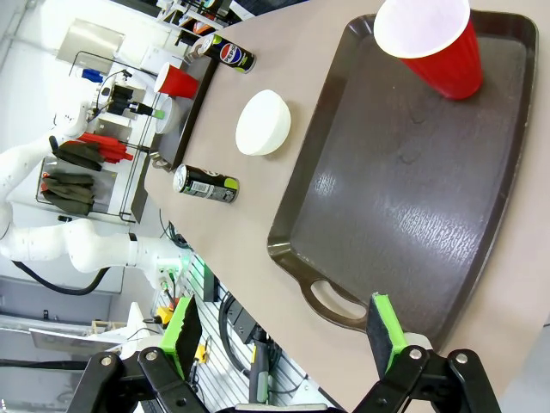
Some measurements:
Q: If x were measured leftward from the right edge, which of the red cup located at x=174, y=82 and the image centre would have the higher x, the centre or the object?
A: the object
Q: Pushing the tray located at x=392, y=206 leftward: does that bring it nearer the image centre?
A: yes
